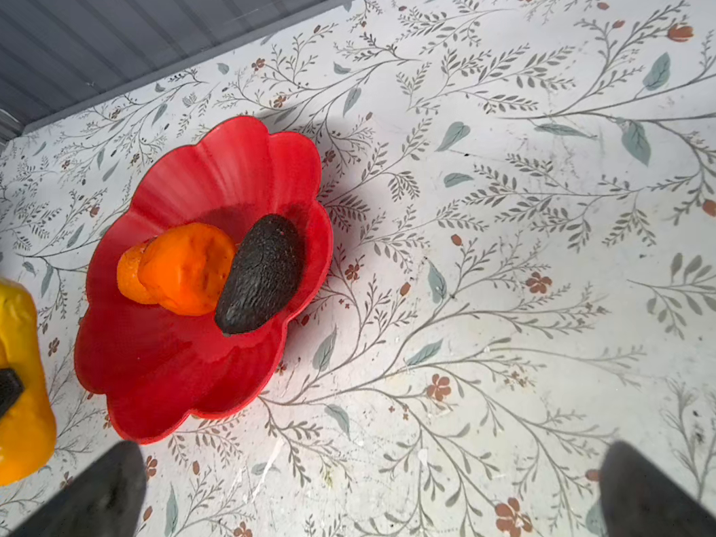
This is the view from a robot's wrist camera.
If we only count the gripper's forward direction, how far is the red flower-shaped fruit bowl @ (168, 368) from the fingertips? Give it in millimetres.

226

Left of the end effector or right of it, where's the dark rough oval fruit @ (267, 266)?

left

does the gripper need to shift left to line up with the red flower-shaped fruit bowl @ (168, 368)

Yep.

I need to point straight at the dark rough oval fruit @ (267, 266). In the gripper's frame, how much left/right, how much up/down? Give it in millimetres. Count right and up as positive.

-75, -102

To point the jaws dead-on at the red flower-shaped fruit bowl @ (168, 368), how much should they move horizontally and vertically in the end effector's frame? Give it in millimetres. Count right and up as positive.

-168, -198

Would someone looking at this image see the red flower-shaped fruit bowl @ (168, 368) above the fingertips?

Yep.

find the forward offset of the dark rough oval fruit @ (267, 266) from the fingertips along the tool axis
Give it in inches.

8.8

